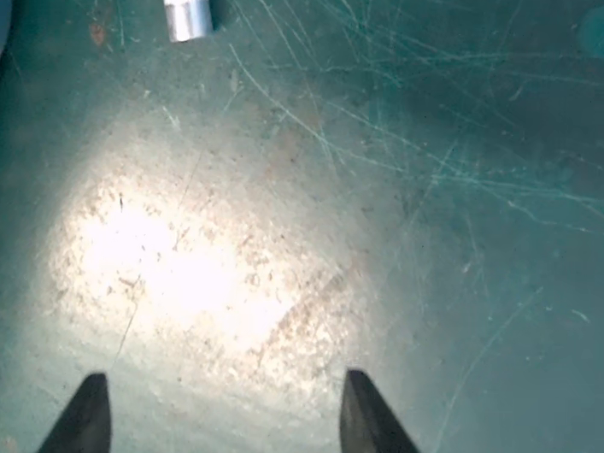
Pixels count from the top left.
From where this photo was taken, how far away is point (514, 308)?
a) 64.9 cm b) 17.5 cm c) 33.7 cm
b)
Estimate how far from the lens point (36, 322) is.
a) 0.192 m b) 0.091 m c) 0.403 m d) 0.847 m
a)
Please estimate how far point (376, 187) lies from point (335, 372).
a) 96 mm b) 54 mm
b)
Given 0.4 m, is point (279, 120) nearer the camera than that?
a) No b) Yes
b)
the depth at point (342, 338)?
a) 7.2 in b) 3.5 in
a)
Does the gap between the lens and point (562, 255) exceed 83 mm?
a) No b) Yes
b)
